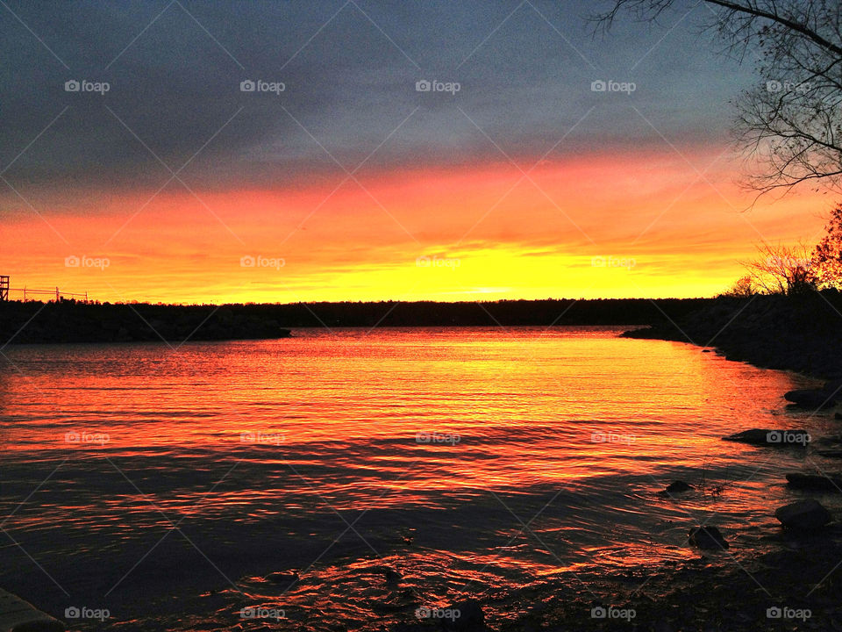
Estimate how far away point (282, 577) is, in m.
6.836
